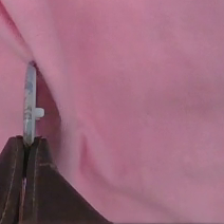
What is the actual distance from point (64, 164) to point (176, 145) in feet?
0.190

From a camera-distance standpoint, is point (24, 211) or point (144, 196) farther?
point (144, 196)

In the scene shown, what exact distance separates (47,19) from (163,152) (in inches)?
3.64

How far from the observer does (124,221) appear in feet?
0.720

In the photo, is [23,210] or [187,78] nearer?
[23,210]

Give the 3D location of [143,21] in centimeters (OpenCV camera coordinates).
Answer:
(1.4, -4.2, 19.4)

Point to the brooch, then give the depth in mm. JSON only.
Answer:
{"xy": [30, 100], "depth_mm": 145}

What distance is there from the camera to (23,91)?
0.193 meters

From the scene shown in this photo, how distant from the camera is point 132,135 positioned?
0.684 ft

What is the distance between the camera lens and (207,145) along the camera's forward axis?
0.213m

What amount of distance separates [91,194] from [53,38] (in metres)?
0.089

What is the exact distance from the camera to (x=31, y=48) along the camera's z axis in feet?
0.522

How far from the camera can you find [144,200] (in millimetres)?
218

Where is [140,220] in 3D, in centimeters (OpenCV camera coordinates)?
(1.4, 5.6, 22.0)

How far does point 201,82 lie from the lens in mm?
205

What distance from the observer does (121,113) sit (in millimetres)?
205

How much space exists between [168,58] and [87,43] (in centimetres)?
3.9
